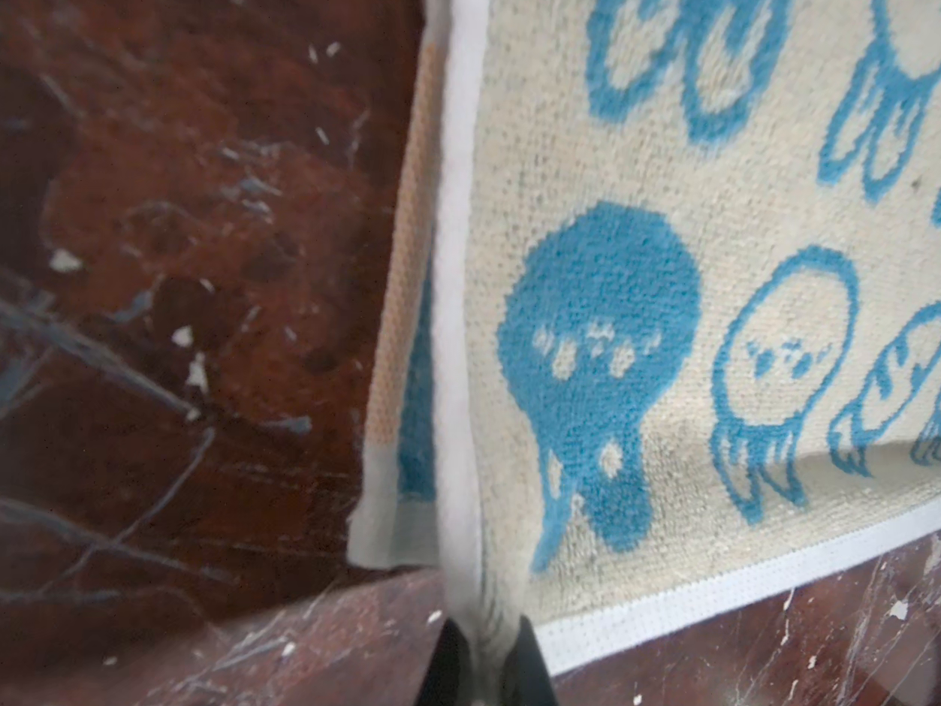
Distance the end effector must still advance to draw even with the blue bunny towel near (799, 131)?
Approx. 4.5 cm.
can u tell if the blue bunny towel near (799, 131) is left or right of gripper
The answer is right.
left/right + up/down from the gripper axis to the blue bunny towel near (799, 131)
Shift 6.2 cm right and 8.0 cm up.
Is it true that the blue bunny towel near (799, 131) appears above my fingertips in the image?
Yes.
